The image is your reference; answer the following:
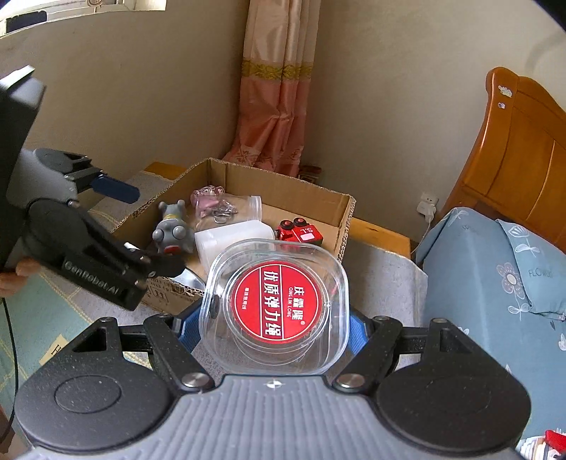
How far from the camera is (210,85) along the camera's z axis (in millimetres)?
690

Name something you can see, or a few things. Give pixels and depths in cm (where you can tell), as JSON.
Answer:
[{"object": "clear plastic case", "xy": [274, 308]}, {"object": "grey bench cloth", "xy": [386, 283], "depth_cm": 36.7}]

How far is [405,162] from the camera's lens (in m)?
1.032

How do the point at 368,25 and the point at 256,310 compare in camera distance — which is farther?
the point at 368,25

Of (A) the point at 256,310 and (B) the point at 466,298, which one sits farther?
(B) the point at 466,298

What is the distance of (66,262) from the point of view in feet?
0.354

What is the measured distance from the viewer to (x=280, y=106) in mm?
794

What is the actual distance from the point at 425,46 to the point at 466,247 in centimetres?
79.0

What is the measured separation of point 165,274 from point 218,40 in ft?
2.487

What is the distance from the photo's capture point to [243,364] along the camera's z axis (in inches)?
3.96

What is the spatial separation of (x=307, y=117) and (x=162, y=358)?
1182mm

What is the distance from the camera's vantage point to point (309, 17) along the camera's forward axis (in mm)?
589

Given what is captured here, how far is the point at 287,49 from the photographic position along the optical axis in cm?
63.8

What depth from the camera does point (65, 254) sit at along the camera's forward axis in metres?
0.107

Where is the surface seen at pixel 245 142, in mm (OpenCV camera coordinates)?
(-101, -363, 900)

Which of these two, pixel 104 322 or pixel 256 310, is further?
pixel 256 310

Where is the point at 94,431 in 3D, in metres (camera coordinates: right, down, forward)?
(-0.035, 0.037, 0.033)

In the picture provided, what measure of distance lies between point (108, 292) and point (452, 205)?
1.147m
